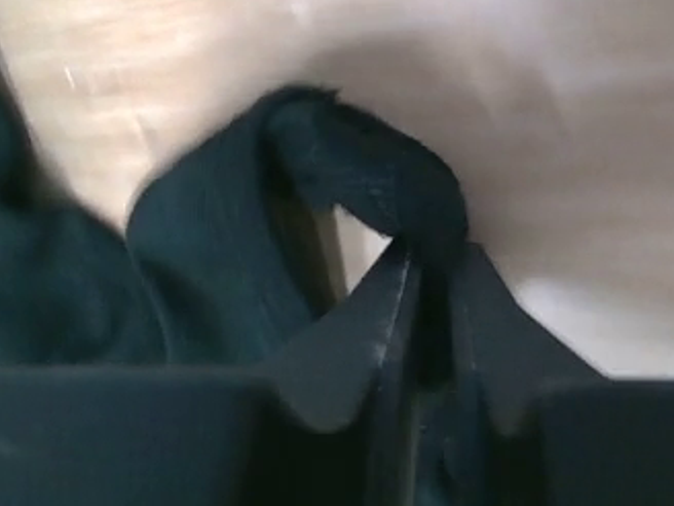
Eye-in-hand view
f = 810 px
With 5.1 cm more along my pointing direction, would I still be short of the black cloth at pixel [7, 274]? No
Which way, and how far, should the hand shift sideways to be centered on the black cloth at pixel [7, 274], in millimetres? Left: 110 mm
